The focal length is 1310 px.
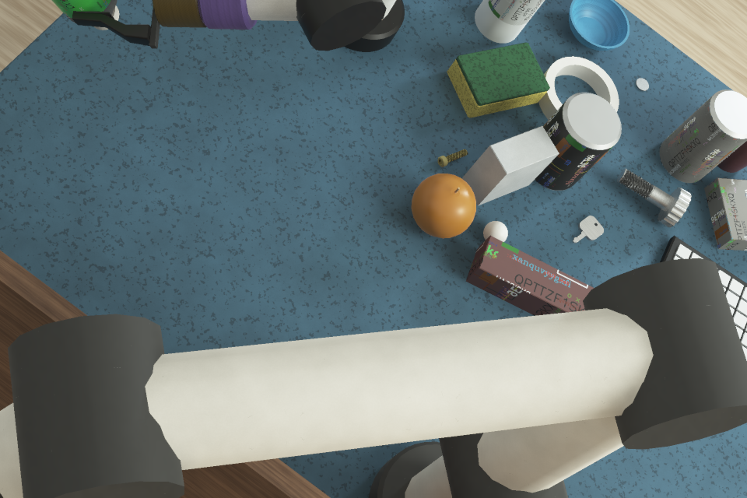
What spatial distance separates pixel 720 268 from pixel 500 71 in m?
0.35

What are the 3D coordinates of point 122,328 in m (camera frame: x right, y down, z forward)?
(-0.157, 0.050, 0.820)

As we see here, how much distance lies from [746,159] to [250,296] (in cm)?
65.9

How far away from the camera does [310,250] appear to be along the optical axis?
4.619 feet

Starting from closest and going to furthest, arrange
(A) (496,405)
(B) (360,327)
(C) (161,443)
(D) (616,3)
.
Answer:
(C) (161,443)
(A) (496,405)
(B) (360,327)
(D) (616,3)

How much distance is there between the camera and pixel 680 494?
56.54 inches

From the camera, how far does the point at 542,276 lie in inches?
57.01

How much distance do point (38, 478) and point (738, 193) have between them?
1.06m

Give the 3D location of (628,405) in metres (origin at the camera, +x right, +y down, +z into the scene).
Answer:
(0.174, 0.107, 0.896)

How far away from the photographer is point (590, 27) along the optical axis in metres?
1.67

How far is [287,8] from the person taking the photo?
1168 mm

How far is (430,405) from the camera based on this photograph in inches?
33.54

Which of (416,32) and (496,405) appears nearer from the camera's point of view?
(496,405)

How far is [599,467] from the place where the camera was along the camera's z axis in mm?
1416

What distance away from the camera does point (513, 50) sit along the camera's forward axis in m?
1.57

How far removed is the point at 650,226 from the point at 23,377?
3.111 feet

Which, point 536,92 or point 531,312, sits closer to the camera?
point 531,312

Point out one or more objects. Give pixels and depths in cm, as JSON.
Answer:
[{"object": "ball", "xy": [496, 230], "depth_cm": 146.7}, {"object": "key", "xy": [589, 229], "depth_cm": 154.0}]
